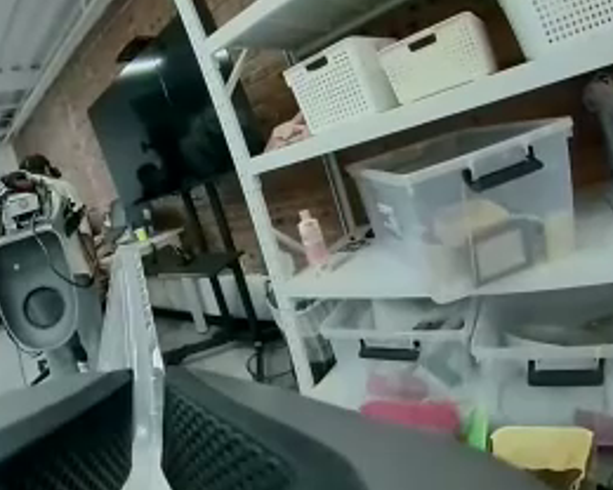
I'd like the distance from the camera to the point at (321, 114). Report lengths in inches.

Depth: 40.0 in.

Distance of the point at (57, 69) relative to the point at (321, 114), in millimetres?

About 2744 mm apart.

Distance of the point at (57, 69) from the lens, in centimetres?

Looks like 234.7 cm.

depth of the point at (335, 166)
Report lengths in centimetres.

Estimated at 155.0 cm.

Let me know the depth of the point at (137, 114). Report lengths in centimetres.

Its depth is about 155.3 cm.

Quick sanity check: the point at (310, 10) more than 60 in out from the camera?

No.

